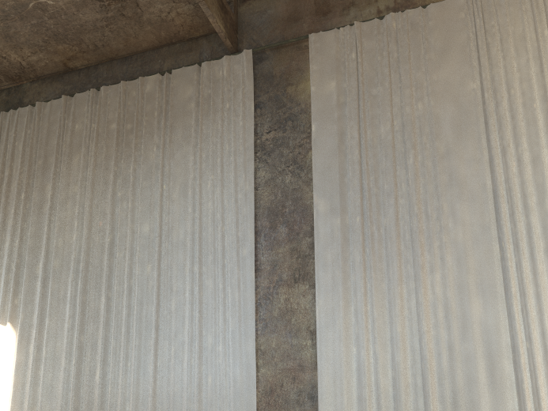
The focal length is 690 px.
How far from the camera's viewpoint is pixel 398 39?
11029mm

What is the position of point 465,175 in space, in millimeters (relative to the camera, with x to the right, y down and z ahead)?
(2643, -401, 9700)

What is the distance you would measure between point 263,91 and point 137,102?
2269 millimetres

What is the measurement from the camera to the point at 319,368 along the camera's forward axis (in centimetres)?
920

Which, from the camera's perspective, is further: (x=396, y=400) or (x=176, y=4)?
(x=176, y=4)

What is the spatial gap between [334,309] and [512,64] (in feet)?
14.1

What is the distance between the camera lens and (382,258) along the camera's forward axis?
964 centimetres

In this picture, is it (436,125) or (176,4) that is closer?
(436,125)

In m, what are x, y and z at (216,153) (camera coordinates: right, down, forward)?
(-0.92, -0.81, 11.36)

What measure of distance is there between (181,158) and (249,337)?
11.0 ft

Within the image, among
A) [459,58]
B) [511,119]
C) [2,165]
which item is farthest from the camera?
[2,165]

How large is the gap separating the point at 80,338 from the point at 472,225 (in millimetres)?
6125

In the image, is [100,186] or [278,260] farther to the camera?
[100,186]

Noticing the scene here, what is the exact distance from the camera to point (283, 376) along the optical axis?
9516 mm

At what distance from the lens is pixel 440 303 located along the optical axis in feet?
29.7

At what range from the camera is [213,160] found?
11.3 meters

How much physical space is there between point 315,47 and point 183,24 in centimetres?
245

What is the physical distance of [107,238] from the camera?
11.4 m

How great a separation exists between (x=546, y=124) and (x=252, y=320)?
4.87 metres

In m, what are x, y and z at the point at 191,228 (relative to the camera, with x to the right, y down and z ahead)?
(-1.28, 0.36, 10.88)

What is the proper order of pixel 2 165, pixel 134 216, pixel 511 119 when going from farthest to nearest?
1. pixel 2 165
2. pixel 134 216
3. pixel 511 119

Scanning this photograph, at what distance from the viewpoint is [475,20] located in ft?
35.1

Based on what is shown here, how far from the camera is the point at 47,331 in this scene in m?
11.0
